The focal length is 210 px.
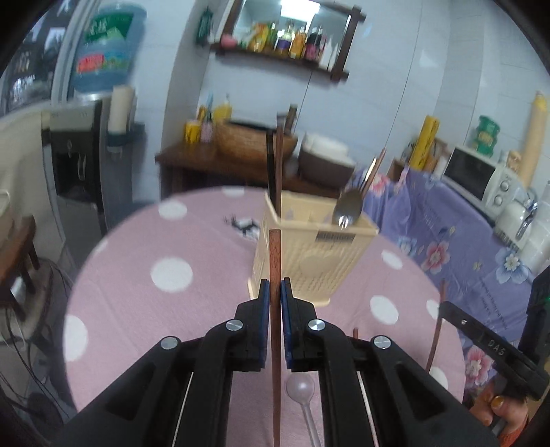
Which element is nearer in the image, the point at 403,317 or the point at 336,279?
the point at 336,279

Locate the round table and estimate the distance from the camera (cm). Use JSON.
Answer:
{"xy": [145, 240], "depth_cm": 33.8}

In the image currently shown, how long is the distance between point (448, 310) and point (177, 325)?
0.323 m

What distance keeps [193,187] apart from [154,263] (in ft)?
2.335

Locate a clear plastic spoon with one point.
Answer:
(300,386)

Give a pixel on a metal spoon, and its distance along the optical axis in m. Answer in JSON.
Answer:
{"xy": [348, 206], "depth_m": 0.275}

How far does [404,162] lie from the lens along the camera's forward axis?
44.27 inches

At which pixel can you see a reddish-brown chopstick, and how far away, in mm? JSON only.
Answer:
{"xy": [275, 254], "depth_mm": 113}

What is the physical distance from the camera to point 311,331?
0.074 m

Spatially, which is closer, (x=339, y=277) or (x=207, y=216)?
(x=339, y=277)

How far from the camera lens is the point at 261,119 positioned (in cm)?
108.3

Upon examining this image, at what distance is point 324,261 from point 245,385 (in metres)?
0.181

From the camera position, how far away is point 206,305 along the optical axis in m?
0.274

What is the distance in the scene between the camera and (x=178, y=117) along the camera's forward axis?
2.706 feet

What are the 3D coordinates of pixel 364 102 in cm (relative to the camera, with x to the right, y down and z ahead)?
(53.1, -76.5, 101.1)

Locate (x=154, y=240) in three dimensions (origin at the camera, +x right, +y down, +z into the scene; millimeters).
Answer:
(-225, 19, 347)

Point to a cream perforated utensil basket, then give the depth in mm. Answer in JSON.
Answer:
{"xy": [308, 254], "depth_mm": 242}

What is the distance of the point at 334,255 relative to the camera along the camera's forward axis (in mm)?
254

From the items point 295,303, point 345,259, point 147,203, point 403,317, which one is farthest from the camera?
point 147,203

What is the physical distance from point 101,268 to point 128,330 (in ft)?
0.422

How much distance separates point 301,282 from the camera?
0.905 ft

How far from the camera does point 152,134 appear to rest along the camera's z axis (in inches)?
28.79
